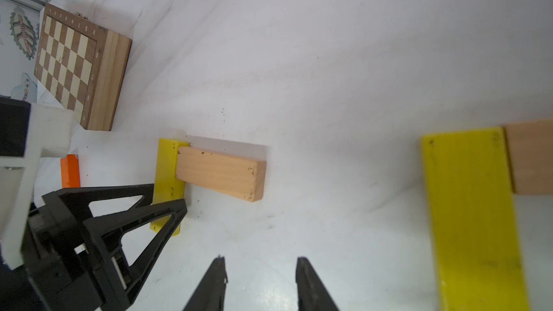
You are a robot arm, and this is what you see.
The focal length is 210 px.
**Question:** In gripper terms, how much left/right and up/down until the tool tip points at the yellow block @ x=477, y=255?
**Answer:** 9.8 cm right, 0.5 cm up

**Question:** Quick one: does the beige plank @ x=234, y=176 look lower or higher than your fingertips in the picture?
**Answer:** higher

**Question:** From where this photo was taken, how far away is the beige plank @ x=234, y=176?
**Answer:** about 16.6 cm

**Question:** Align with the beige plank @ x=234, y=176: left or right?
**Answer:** left

